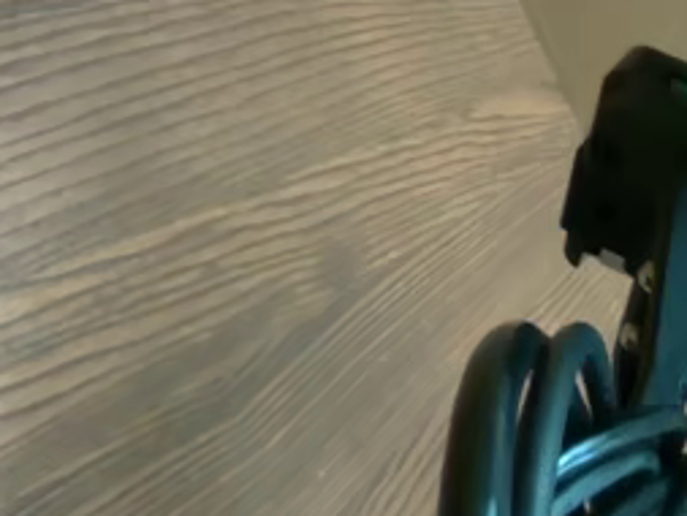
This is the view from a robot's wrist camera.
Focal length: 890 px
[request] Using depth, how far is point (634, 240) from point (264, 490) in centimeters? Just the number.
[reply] 25.2
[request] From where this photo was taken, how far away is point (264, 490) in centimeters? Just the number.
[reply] 41.3
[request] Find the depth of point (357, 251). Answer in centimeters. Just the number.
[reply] 54.0
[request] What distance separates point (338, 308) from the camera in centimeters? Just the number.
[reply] 50.5
